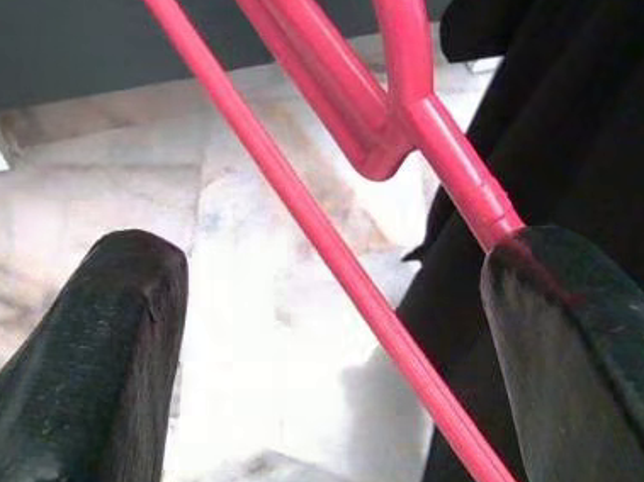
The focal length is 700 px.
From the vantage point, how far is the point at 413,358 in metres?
0.155

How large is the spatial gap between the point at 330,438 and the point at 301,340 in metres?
0.125

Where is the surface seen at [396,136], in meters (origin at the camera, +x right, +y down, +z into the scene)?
(0.013, -0.018, 0.121)

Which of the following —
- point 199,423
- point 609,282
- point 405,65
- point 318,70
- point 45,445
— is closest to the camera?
point 45,445

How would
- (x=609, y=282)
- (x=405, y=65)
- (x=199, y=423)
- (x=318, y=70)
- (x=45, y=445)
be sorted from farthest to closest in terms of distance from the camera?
(x=199, y=423), (x=318, y=70), (x=405, y=65), (x=609, y=282), (x=45, y=445)

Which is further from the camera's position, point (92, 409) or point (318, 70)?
point (318, 70)

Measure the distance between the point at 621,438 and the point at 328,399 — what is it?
795mm

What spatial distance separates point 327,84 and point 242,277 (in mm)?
779

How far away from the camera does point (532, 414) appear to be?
0.088 metres

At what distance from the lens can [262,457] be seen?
0.807 meters

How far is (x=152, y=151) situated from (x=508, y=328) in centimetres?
94.3

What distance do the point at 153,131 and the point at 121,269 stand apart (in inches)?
37.90

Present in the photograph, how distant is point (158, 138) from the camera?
0.998 meters

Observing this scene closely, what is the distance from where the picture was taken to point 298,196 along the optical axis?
0.563ft

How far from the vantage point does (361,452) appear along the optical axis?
815 mm

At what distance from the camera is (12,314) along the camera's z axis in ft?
2.848

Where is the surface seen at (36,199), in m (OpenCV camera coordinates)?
(-0.394, -0.058, 0.943)

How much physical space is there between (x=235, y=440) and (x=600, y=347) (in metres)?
0.787

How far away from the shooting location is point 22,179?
0.956m

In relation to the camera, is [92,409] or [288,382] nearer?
[92,409]

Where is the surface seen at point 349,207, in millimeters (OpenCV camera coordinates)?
(37, -46, 951)

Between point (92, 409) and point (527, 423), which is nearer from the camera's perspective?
point (92, 409)

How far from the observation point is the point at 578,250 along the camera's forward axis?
88mm
